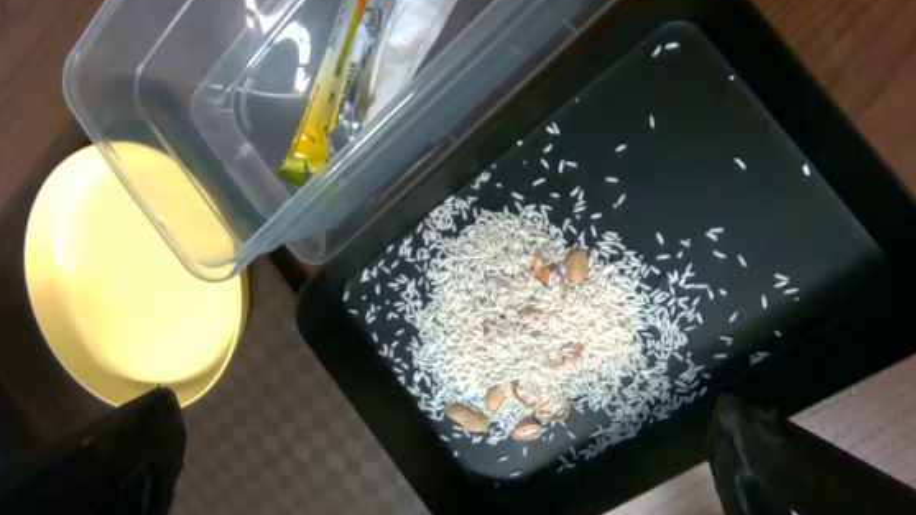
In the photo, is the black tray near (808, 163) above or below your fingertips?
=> Above
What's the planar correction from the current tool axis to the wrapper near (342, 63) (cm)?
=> Left by 5.1 cm / up by 4.1 cm
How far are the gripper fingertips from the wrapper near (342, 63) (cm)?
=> 22.6 cm
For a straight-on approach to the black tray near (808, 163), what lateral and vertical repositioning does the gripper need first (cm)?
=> Right by 17.4 cm / up by 0.1 cm
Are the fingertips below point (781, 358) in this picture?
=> Yes
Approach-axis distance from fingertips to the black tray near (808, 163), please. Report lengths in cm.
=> 17.3 cm
